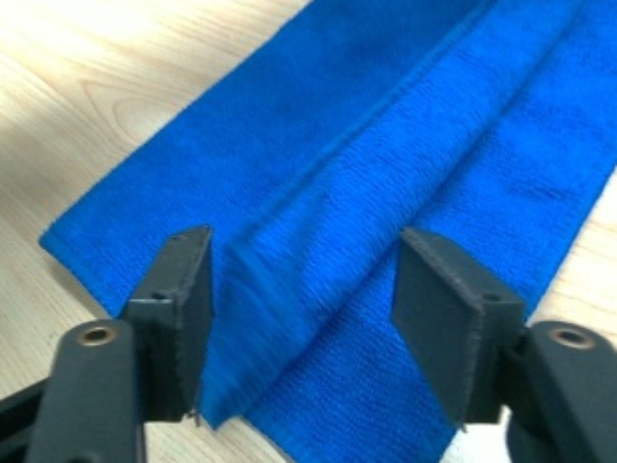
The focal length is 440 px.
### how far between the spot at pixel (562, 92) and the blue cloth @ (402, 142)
around 0.076 m

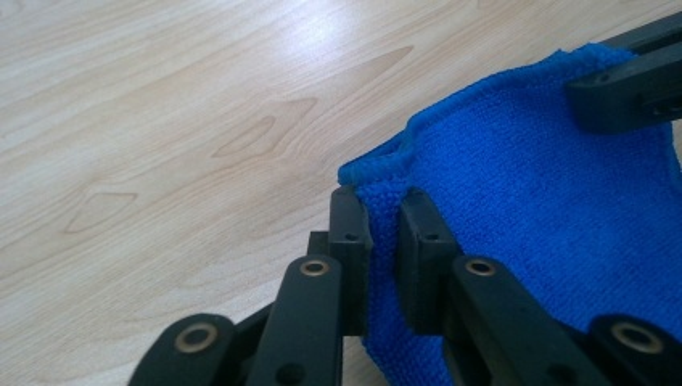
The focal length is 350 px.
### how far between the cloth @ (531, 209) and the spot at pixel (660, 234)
around 0.049 m

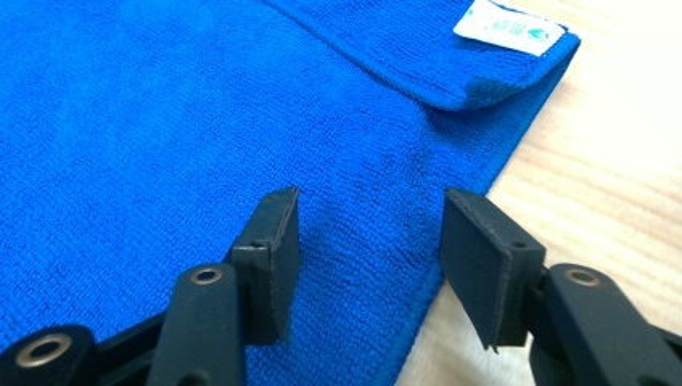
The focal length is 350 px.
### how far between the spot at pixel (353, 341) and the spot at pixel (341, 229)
around 0.030 m

